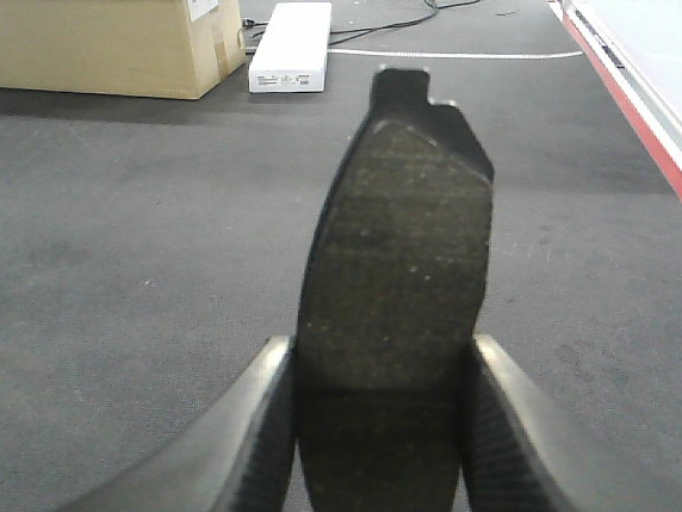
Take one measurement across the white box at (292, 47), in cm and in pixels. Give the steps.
Physical span ~ 13.8 cm
Edge pixels: (258, 47), (327, 47)
Span in pixels = 327 - 258 = 69 px
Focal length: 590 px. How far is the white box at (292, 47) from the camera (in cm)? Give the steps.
Depth = focal length * physical span / span in pixels = 590 * 13.8 / 69 = 118.0 cm
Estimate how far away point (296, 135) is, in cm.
93.6
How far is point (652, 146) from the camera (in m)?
0.89
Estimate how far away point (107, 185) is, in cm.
79.1
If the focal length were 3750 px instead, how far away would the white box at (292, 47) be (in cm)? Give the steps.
Depth = focal length * physical span / span in pixels = 3750 * 13.8 / 69 = 750.0 cm
